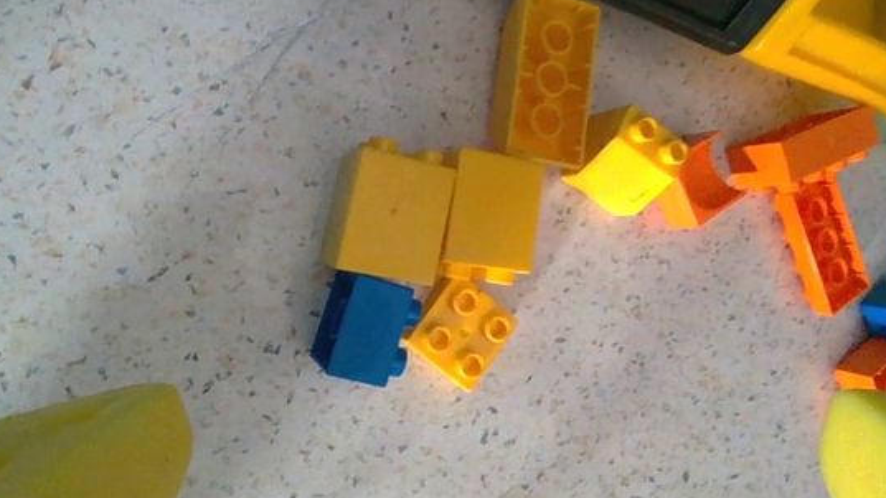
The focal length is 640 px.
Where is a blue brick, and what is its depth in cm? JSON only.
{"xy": [362, 328], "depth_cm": 19.4}
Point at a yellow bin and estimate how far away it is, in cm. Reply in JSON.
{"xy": [865, 61], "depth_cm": 28.0}
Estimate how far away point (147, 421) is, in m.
0.084
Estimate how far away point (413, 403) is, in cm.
23.1
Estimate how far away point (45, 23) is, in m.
0.192
